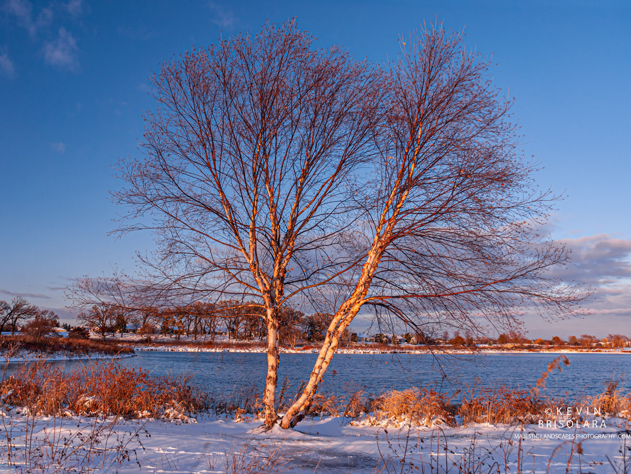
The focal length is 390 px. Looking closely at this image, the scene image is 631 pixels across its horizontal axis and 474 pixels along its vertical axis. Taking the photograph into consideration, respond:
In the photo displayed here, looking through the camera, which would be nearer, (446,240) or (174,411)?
(446,240)

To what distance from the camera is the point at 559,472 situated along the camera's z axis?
16.1ft

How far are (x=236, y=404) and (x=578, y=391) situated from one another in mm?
14820

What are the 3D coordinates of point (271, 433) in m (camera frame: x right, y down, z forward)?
(-0.87, 3.90, 7.75)

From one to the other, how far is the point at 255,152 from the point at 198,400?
7.45m

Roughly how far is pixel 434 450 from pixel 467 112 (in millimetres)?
6289

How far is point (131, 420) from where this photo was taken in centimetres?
801

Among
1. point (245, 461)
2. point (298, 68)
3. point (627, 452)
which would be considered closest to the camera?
point (245, 461)

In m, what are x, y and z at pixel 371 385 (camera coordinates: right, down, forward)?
(2.62, 6.92, 18.18)

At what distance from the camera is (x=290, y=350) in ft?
35.4

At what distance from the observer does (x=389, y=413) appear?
33.1 ft

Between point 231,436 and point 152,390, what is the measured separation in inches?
138

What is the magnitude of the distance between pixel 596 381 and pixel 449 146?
75.1 feet

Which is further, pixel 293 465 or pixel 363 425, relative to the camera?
pixel 363 425

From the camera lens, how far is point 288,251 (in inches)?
362

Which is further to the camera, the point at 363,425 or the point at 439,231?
the point at 363,425

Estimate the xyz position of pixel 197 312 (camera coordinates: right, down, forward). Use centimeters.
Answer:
(-253, 163, 840)

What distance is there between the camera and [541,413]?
34.6 feet

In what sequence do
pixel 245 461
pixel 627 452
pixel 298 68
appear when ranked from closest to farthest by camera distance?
pixel 245 461
pixel 627 452
pixel 298 68

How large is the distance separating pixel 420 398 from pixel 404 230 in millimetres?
5213

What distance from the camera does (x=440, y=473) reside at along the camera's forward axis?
194 inches

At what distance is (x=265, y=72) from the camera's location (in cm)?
860

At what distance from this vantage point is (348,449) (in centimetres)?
636
